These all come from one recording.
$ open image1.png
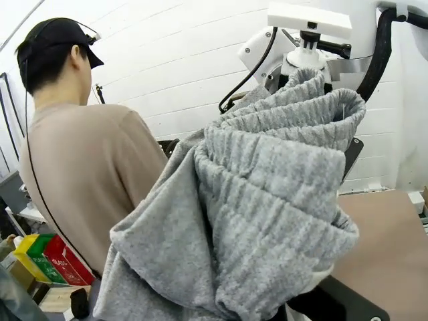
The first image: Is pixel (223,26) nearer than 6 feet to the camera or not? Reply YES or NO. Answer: YES
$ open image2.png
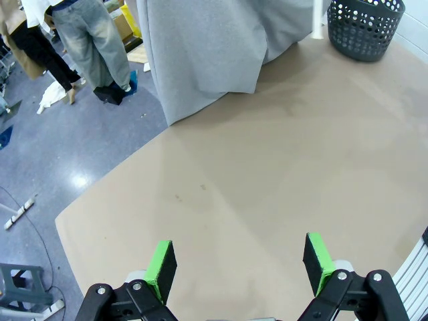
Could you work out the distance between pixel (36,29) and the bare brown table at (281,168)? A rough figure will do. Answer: Approximately 8 feet
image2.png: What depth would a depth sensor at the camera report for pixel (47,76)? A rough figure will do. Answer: Approximately 8 feet
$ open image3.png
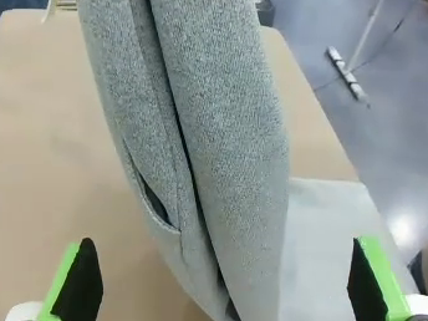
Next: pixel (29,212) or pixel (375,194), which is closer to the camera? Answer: Pixel (29,212)
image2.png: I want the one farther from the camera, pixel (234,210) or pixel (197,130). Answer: Pixel (197,130)
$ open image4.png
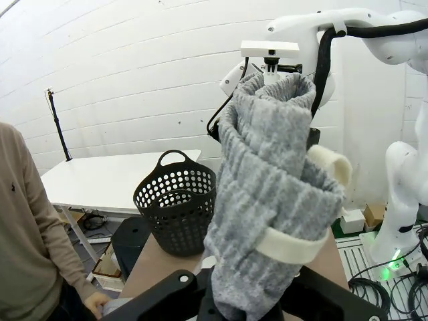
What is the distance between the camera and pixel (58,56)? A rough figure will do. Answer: Approximately 6 feet
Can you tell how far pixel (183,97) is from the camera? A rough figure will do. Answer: Approximately 6 feet
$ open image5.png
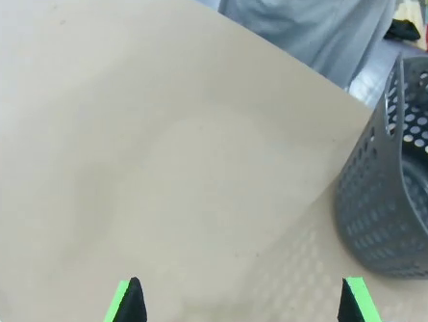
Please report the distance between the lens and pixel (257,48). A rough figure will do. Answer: Approximately 2 feet
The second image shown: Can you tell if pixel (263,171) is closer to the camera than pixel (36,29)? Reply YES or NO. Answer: YES
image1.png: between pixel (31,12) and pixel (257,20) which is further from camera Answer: Pixel (31,12)
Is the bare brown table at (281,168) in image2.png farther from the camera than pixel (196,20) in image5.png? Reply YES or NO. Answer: NO
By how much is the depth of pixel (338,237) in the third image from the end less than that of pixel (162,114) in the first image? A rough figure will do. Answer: 4 feet
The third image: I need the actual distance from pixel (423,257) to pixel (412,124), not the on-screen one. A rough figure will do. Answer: Approximately 6 feet
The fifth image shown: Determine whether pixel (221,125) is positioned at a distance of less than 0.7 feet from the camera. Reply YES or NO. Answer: NO
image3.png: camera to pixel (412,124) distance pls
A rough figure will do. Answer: Approximately 8 feet
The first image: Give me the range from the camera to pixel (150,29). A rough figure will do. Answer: Approximately 5 feet
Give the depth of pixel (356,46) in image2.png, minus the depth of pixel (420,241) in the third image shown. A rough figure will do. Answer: -4 feet
